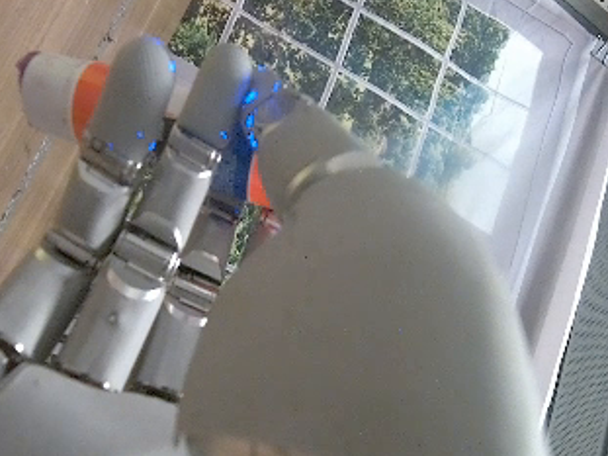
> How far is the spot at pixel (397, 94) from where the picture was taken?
0.869 metres
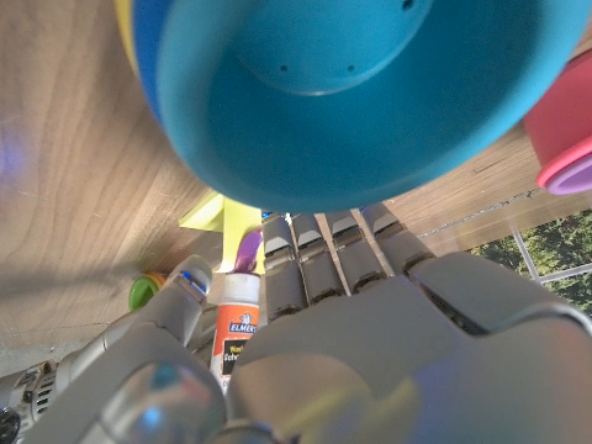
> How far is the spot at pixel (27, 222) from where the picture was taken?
0.168 metres
